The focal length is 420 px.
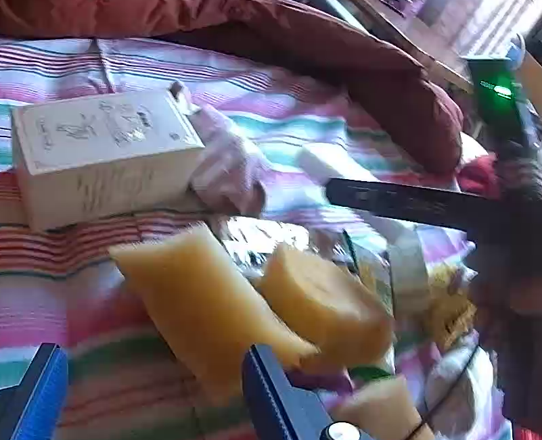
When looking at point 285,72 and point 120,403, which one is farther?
point 285,72

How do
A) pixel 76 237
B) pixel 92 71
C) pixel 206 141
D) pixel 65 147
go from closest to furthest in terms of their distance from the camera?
pixel 65 147
pixel 76 237
pixel 206 141
pixel 92 71

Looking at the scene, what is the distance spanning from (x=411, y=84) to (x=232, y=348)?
425mm

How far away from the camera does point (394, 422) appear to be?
197 millimetres

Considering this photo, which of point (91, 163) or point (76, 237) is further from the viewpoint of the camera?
point (76, 237)

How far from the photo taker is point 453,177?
0.55 meters

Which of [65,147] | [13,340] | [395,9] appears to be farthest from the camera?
[395,9]

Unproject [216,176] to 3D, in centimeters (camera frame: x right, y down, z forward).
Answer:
(-3.4, -2.7, 25.6)

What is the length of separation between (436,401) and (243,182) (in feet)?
0.68

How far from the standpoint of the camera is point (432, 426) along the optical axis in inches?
10.37

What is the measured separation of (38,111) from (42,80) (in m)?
0.12

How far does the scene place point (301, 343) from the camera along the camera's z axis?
0.530 feet

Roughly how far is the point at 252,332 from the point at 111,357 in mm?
76

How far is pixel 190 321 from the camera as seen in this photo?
159 mm

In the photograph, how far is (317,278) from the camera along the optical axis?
0.655 feet

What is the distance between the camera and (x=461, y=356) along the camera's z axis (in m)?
0.28

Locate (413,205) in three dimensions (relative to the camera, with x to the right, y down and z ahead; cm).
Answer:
(7.9, -0.8, 22.1)

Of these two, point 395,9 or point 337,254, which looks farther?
point 395,9

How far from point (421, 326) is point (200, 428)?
8.61 inches

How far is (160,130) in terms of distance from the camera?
0.710 feet

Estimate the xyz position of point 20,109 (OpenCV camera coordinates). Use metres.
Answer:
(-0.126, -0.061, 0.182)

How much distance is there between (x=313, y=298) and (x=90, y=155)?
0.12 m

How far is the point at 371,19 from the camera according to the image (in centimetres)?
101.3
